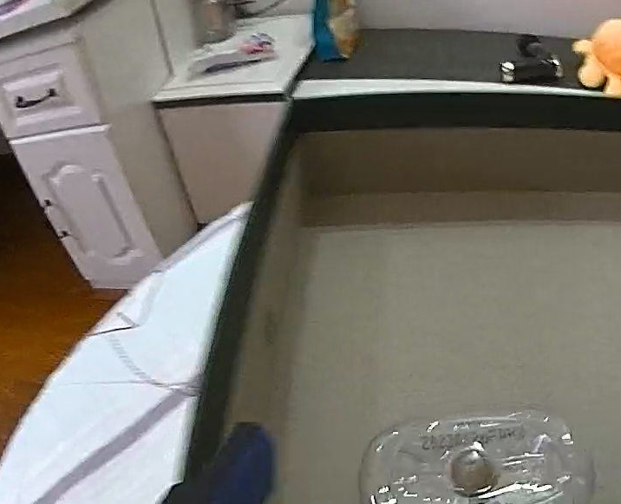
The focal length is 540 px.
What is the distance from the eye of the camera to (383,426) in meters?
0.174

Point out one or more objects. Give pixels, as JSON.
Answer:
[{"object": "clear glass bottle", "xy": [477, 494]}]

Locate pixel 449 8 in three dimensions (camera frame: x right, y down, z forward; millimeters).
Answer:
(298, -580, 1137)

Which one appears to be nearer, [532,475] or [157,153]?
[532,475]

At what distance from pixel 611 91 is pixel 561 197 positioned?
808mm

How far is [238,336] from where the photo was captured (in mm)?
163

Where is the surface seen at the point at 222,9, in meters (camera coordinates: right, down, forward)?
(-0.234, -0.566, 1.167)

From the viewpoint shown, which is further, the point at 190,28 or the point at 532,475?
the point at 190,28

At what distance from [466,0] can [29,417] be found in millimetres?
1214

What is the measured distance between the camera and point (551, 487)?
0.144 m

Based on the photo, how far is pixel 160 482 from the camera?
17.6cm

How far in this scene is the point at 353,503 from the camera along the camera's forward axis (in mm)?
156

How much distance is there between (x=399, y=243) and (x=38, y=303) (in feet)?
4.496

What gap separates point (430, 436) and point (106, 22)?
960 millimetres

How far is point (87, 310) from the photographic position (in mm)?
1283

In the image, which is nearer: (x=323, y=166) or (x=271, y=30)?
(x=323, y=166)

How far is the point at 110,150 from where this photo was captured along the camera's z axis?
973 millimetres

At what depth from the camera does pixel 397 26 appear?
120.7 cm
